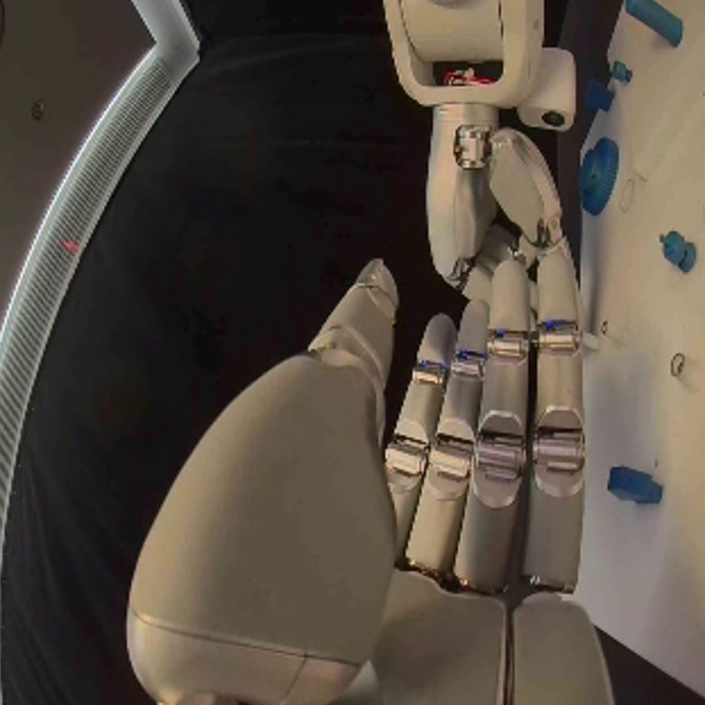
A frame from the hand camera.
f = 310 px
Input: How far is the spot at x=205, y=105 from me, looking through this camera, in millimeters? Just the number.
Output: 965
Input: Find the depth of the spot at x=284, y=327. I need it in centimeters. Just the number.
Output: 64.6
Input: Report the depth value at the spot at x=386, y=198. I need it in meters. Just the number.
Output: 0.679
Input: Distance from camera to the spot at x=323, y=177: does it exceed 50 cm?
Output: yes
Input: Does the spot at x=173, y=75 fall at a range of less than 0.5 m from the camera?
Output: no
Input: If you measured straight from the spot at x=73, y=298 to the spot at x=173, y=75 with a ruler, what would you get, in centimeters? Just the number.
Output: 89.8
